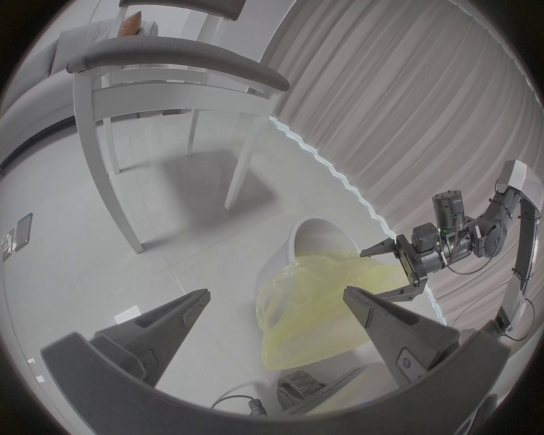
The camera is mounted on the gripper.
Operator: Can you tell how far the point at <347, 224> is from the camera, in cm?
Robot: 87.0 centimeters.
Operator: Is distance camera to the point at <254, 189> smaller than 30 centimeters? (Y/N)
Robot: N.
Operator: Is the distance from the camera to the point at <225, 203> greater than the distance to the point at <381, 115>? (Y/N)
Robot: N.
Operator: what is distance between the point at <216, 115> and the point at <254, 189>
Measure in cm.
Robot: 92.3 centimeters.
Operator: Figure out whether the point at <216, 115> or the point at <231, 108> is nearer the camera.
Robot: The point at <231, 108>.
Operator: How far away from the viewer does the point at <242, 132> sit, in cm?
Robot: 102.5 centimeters.
